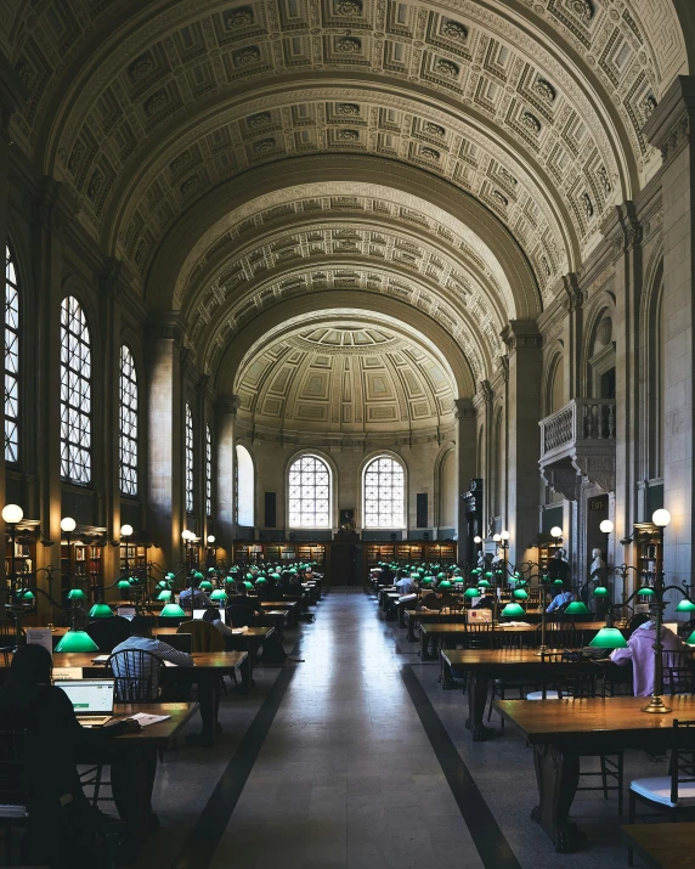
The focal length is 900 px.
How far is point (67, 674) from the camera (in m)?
8.516
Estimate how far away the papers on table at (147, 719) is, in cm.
665.8
